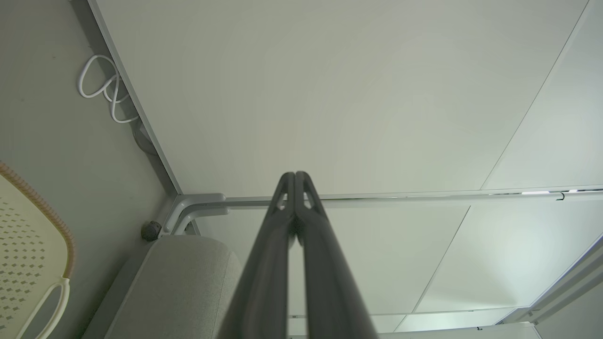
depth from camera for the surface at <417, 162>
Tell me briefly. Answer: Roughly 0.784 metres.
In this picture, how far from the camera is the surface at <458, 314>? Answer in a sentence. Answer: The depth is 1.420 metres.
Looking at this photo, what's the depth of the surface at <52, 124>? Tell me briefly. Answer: About 0.473 metres.
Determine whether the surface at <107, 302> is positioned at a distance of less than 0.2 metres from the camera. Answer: no
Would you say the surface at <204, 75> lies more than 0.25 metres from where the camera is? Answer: yes
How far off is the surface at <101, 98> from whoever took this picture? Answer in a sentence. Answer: The camera is 0.606 metres from the surface at <101, 98>.
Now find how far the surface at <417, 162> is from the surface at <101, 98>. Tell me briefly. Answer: Straight line: 0.980 metres.
